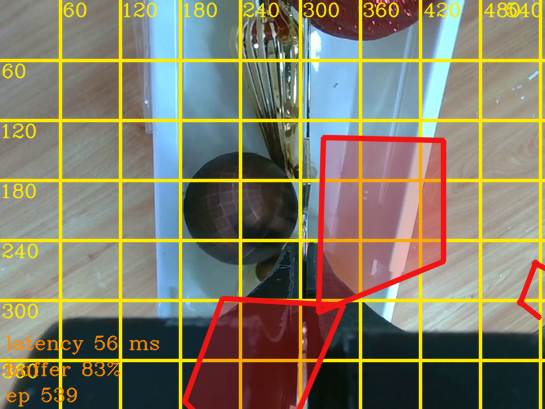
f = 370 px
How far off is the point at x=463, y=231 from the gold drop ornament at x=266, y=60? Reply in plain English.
Straight-line distance, the gold drop ornament at x=266, y=60 to the point at x=463, y=231: 17.3 cm.
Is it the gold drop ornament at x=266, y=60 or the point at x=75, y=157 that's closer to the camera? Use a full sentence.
Out of the gold drop ornament at x=266, y=60 and the point at x=75, y=157, closest to the camera is the gold drop ornament at x=266, y=60.
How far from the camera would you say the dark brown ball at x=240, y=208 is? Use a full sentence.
From where the picture was taken, the dark brown ball at x=240, y=208 is about 13.9 cm away.
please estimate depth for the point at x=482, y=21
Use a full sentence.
The camera sees the point at x=482, y=21 at a depth of 18.3 cm.
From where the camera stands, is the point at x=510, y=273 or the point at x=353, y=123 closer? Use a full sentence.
The nearer to the camera, of the point at x=510, y=273 and the point at x=353, y=123, is the point at x=353, y=123.
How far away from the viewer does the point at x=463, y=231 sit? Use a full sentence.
Looking through the camera, the point at x=463, y=231 is about 23.1 cm away.
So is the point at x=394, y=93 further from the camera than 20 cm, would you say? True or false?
false
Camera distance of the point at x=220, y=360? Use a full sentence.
The z-distance from the camera to the point at x=220, y=360 is 3.3 cm.
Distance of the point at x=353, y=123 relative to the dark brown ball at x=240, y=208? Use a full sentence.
The direct distance between the dark brown ball at x=240, y=208 and the point at x=353, y=123 works out to 7.8 cm.
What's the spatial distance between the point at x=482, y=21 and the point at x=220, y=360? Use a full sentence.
The straight-line distance between the point at x=482, y=21 and the point at x=220, y=360 is 21.9 cm.
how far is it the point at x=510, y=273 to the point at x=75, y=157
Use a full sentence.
distance from the point at x=510, y=273 to the point at x=75, y=157 is roughly 28.5 cm
